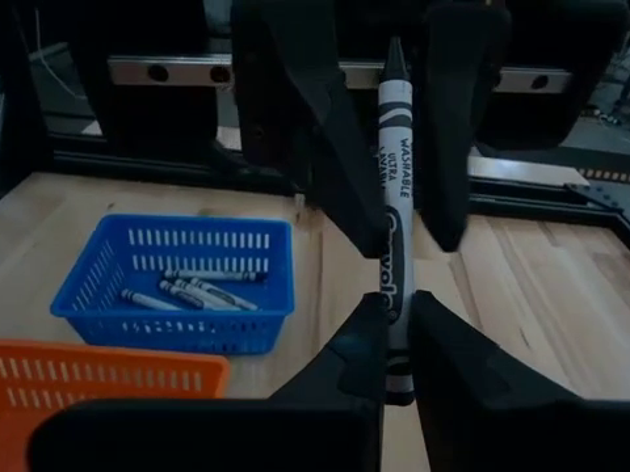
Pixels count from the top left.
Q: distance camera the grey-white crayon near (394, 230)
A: It's roughly 4.0 inches from the lens.
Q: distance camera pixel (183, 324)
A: It's roughly 11.7 inches from the lens.
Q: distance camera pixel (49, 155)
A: It's roughly 20.1 inches from the lens.
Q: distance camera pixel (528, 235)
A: It's roughly 20.0 inches from the lens.
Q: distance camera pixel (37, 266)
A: It's roughly 15.4 inches from the lens.
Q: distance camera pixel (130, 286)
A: It's roughly 14.8 inches from the lens.
